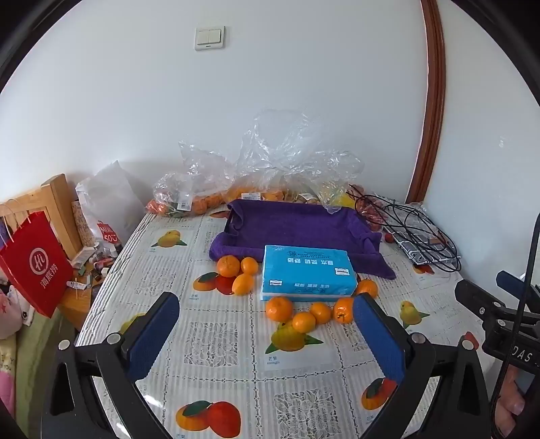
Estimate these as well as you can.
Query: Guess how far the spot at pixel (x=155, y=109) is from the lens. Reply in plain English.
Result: The spot at pixel (x=155, y=109) is at a depth of 19.6 in.
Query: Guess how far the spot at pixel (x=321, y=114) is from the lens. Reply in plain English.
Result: The spot at pixel (x=321, y=114) is at a depth of 21.8 in.
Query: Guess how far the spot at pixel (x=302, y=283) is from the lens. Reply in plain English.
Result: The spot at pixel (x=302, y=283) is at a depth of 12.2 in.
